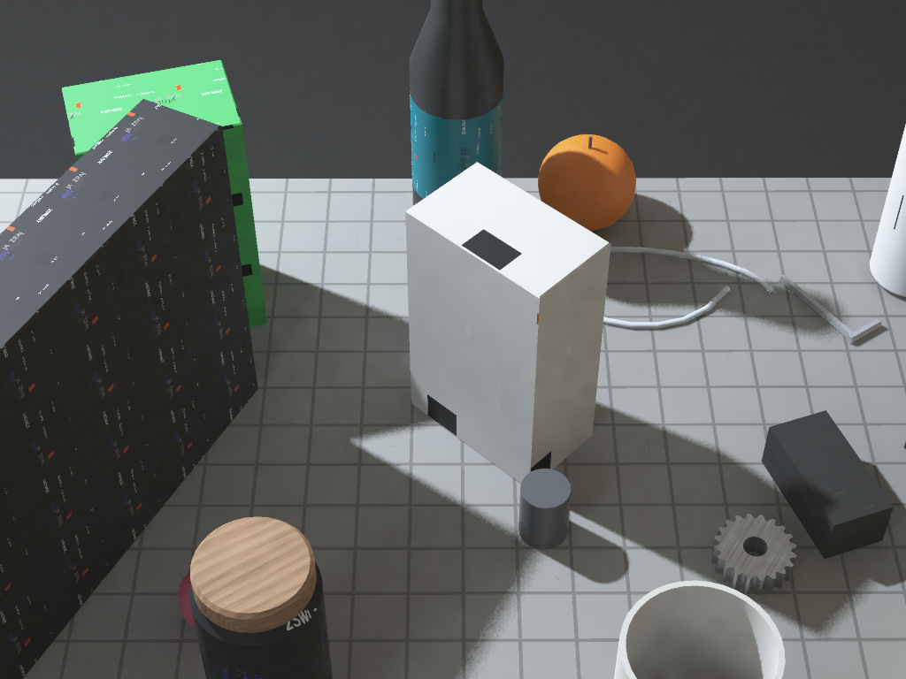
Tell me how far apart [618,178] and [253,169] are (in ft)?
3.680

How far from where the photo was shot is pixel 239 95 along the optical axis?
221.9cm

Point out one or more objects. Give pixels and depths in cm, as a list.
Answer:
- cylinder (544,508): 88.5 cm
- gear (750,566): 88.8 cm

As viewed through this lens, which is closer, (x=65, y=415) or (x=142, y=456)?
(x=65, y=415)

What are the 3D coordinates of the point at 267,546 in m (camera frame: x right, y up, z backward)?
(-0.086, -0.096, -0.737)

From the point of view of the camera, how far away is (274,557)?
0.733 meters

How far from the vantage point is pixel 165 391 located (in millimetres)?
888

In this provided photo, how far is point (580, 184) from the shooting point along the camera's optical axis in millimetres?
1055

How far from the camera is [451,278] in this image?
2.874 ft

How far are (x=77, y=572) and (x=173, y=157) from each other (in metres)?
0.234

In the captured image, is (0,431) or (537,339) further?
(537,339)

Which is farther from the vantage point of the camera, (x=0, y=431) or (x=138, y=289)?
(x=138, y=289)

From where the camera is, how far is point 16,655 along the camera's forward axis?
83.9 cm

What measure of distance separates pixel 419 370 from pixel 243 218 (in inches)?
5.59

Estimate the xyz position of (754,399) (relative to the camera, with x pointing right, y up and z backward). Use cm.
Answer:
(18.8, -3.7, -99.2)

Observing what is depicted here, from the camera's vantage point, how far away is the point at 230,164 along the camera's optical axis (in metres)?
0.934

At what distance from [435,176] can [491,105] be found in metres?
0.064

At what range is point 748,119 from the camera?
2.180 metres
